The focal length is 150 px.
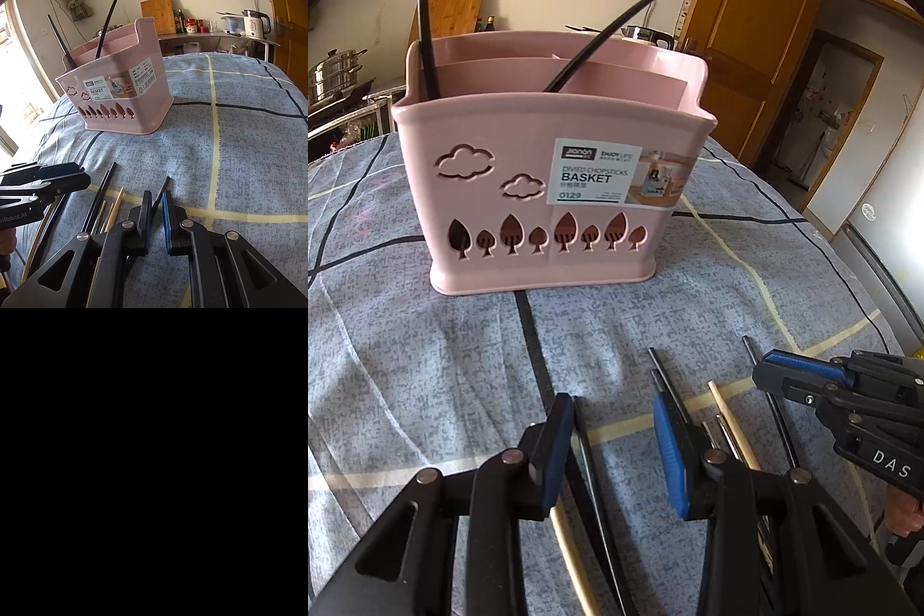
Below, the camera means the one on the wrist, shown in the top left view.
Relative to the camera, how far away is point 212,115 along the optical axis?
176 millimetres

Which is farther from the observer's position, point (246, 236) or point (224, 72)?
point (224, 72)

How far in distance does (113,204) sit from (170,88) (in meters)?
0.22

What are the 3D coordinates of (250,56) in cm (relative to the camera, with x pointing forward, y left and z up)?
(89.9, -89.0, 91.6)

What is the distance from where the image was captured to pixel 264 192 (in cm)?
9.8

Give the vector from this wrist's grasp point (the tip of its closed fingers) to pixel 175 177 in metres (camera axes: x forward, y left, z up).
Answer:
(0.007, -0.018, 0.019)

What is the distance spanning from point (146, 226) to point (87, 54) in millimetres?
228

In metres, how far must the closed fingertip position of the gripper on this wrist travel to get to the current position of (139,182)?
0.03

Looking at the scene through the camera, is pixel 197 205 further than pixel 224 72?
No

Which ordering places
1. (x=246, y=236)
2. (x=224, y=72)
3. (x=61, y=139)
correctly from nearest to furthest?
(x=246, y=236)
(x=61, y=139)
(x=224, y=72)

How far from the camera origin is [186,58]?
14.17 inches

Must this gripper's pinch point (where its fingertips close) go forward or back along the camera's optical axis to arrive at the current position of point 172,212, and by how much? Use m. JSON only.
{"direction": "back", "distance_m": 0.039}

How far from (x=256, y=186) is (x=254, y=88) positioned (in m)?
0.20

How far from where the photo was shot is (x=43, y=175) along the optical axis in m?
0.14

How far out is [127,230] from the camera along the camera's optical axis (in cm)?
7.2

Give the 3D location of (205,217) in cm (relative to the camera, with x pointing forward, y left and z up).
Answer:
(10.4, -4.1, -5.1)

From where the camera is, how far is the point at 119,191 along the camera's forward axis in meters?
0.14

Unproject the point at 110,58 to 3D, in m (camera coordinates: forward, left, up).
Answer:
(0.113, 0.042, 0.092)

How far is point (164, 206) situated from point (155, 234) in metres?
0.03

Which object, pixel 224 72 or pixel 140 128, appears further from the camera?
pixel 224 72

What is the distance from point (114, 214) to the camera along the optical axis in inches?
4.88

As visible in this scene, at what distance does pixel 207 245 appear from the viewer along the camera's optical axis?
0.190ft

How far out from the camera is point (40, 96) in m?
1.08

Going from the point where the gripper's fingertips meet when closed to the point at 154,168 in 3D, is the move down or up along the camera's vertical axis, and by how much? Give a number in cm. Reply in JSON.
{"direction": "up", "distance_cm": 2.6}

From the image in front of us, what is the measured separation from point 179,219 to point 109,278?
0.06 metres

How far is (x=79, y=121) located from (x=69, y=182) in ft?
0.59

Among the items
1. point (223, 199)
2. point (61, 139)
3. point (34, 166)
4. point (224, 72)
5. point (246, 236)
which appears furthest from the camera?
point (224, 72)
